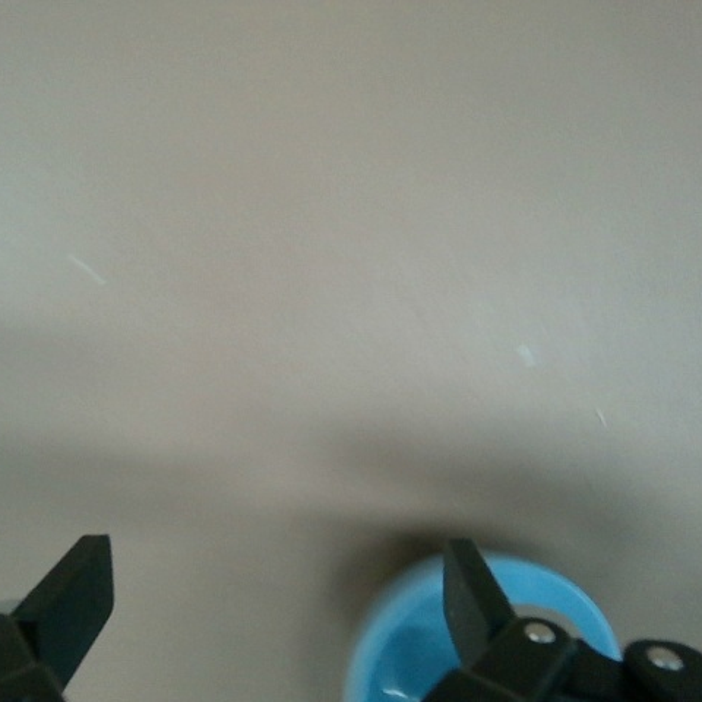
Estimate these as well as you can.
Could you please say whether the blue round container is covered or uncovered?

Uncovered at the top

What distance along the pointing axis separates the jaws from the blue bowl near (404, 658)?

0.109 m.

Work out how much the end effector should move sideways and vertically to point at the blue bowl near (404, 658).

Right: 0.056 m, down: 0.098 m.

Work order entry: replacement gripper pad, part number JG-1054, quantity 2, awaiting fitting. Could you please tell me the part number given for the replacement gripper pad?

JG-1054

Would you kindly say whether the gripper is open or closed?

The gripper is open.

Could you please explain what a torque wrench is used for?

A torque wrench is used to tighten a nut or bolt to a set amount of torque.

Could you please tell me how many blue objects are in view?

There is one blue object in view.

